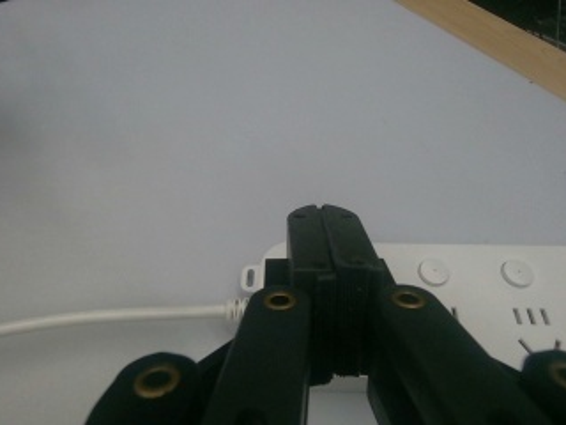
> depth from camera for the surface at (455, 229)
9.6 in
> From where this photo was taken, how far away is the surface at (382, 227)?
9.6 in
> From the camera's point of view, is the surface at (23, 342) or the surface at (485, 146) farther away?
the surface at (485, 146)
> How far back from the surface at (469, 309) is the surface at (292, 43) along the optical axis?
6.9 in
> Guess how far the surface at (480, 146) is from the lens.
11.2 in
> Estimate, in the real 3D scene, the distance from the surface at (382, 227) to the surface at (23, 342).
8.4 in
